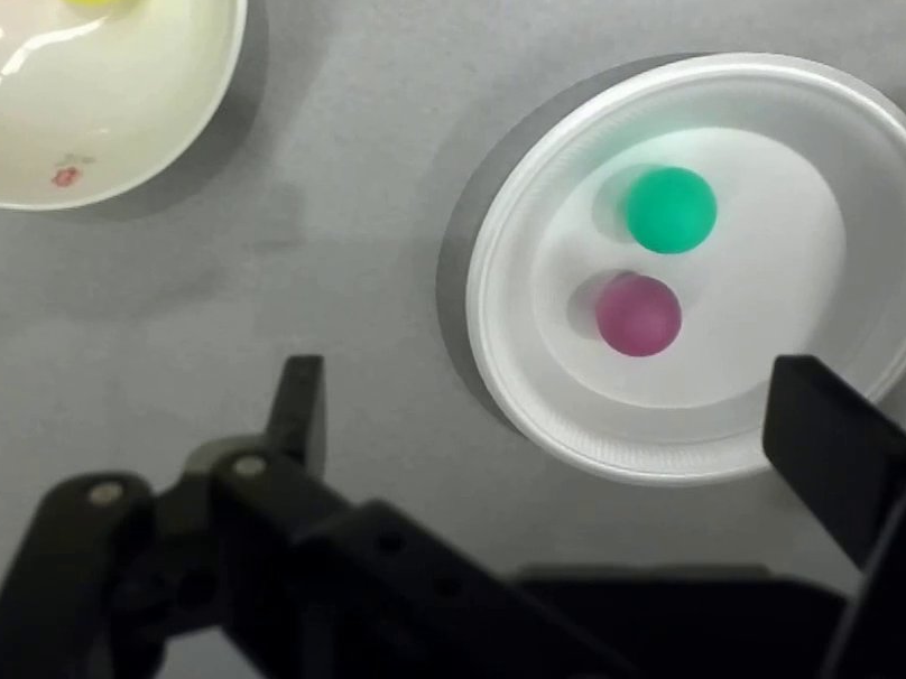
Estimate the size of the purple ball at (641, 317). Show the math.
Real size ≈ 3.8 cm
Edges: (596, 302), (678, 329)
Apparent size = √((678 − 596)² + (329 − 302)²) = 86 px
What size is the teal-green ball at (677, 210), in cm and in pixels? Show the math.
Real size ≈ 3.8 cm
Edges: (623, 210), (715, 210)
Apparent size = 715 − 623 = 92 px
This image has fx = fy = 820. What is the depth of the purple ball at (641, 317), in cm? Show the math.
Distance = focal length × real size / apparent size = 820 × 3.8 / 86 = 36.2 cm
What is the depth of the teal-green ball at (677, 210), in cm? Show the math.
Distance = focal length × real size / apparent size = 820 × 3.8 / 92 = 33.9 cm
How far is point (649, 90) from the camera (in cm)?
34.5
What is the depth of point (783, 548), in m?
0.485
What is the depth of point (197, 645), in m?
0.520
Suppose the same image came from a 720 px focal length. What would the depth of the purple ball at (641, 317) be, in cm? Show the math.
Distance = focal length × real size / apparent size = 720 × 3.8 / 86 = 31.8 cm
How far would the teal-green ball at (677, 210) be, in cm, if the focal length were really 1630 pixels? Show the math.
Distance = focal length × real size / apparent size = 1630 × 3.8 / 92 = 67.3 cm
